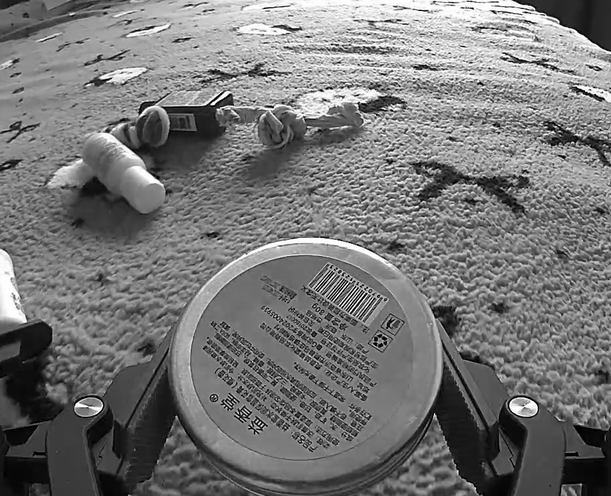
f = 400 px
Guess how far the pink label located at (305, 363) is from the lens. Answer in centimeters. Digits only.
9
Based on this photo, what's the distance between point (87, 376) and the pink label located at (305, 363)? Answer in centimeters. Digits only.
12
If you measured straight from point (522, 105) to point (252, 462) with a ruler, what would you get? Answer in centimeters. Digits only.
39
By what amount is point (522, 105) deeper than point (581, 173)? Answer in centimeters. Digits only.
8
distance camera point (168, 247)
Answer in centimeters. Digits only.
21
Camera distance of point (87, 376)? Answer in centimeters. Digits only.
15
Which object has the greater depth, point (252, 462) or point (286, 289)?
point (286, 289)
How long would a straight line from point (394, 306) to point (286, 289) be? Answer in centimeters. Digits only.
3
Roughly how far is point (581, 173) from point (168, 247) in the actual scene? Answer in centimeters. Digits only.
30
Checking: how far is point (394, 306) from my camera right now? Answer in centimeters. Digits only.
9
